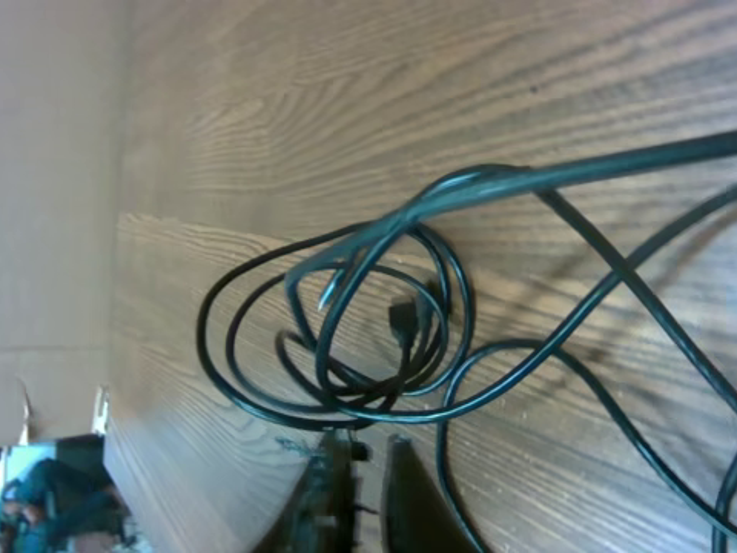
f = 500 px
Operator: distance camera the spot at pixel (95, 135)
I need it in centimeters. Roughly is fine. Don't use digits.
Robot: Seventy-nine centimetres.
Operator: Depth of the spot at pixel (469, 106) from the viewer in centimeters? Roughly is fine. Don't use digits.
Robot: Twenty-seven centimetres.
Operator: Q: distance between the spot at pixel (687, 80) and the spot at pixel (29, 481) in centimeters? Roughly is fine. Don't use digits.
Robot: Three hundred forty-seven centimetres.
Operator: Does the spot at pixel (410, 389) lie beyond 37 centimetres of the camera? Answer yes or no.
Robot: No.
Operator: What's the distance to the spot at pixel (687, 80) from the camera position in centimeters? Roughly is fine. Don't use digits.
Robot: Nineteen centimetres.
Operator: Depth check: which is nearer the camera, the spot at pixel (435, 42) or the spot at pixel (165, 337)?
Robot: The spot at pixel (435, 42).
Operator: What distance separates the spot at pixel (29, 481) from the camera in centimeters? Roughly is fine. Don't use digits.
Robot: Two hundred seventy-six centimetres.
